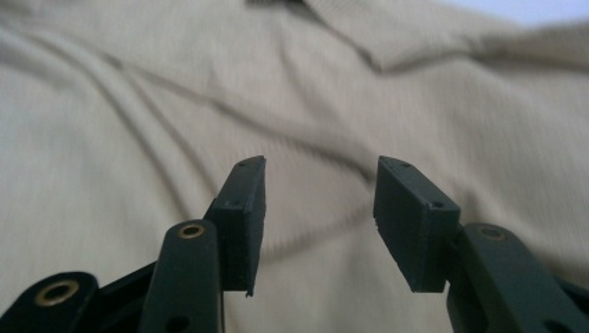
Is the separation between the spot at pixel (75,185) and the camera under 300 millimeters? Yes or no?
yes

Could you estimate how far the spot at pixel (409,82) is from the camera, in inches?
about 8.0 inches

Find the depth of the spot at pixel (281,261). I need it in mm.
about 147 millimeters

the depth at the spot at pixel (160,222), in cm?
about 15.9 centimeters

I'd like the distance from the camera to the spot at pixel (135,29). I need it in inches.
about 9.9 inches

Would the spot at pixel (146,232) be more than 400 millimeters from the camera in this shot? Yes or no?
no

